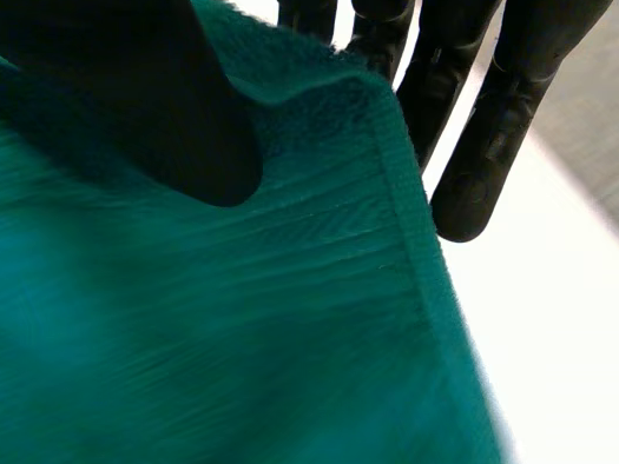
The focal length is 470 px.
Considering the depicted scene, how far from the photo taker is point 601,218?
554mm

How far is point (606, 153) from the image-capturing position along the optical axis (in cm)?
56.9

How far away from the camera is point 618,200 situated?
556 millimetres

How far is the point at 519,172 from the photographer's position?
52.3cm
